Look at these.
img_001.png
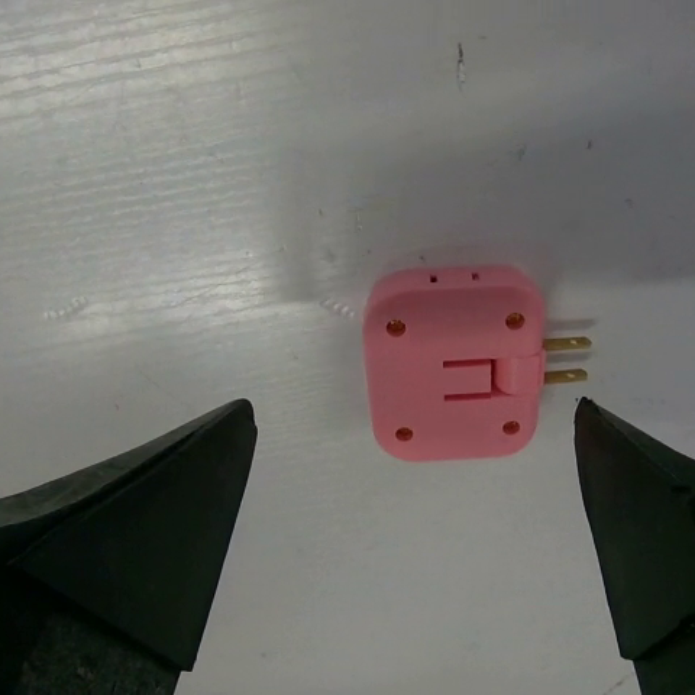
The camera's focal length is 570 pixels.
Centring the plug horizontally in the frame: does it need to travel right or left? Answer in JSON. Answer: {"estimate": "left"}
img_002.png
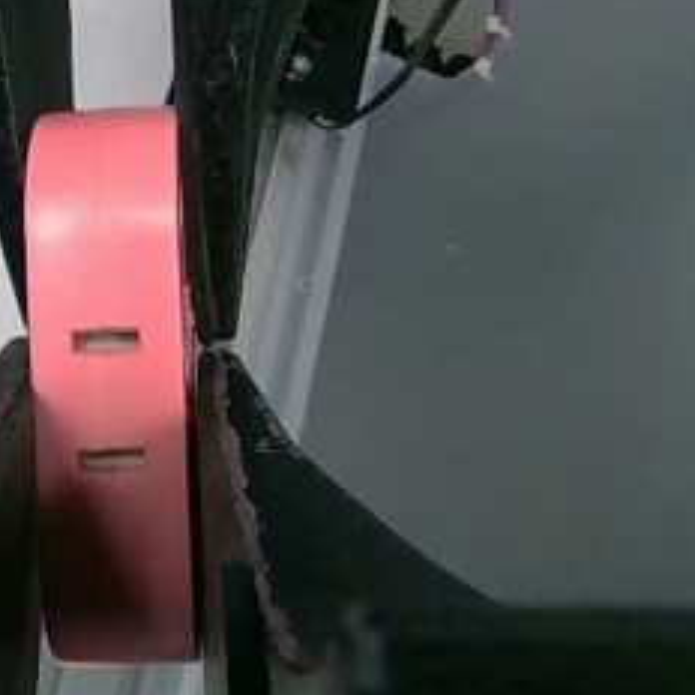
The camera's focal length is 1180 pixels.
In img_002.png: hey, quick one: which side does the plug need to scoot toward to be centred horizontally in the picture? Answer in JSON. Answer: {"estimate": "right"}
